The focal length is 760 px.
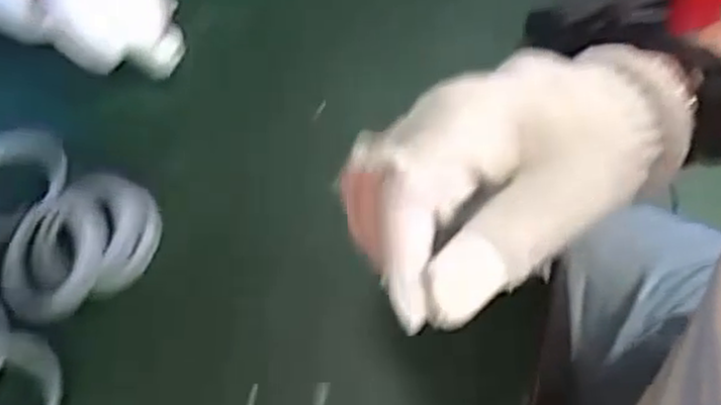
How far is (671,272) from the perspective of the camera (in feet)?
1.74

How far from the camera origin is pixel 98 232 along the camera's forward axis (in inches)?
16.12

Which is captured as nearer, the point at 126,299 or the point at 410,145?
the point at 410,145

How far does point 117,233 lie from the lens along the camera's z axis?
41.3 cm

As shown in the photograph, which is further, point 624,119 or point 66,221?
point 66,221

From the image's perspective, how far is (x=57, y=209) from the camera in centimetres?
41.5

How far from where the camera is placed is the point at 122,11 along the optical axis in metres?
0.45

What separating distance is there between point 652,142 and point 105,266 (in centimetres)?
27.6

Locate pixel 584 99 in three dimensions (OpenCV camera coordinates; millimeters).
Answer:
(85, -39, 285)

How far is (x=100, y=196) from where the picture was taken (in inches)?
16.49

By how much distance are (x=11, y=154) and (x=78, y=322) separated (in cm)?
11.7

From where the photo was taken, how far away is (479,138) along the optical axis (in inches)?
10.73

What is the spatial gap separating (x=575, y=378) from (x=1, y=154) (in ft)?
1.23

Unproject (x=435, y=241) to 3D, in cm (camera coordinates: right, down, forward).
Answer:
(2.7, 1.4, 27.2)

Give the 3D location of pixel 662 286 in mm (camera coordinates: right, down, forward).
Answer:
(207, 57, 525)

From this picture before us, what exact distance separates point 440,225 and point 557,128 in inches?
2.23

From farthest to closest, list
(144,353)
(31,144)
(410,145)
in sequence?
(31,144) > (144,353) > (410,145)

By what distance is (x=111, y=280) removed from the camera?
15.87 inches

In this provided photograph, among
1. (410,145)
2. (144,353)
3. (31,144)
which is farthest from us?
(31,144)

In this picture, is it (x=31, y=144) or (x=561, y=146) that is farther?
(x=31, y=144)

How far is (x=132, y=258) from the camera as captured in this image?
410mm

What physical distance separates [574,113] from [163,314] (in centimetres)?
24.5

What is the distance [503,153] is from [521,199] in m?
0.02
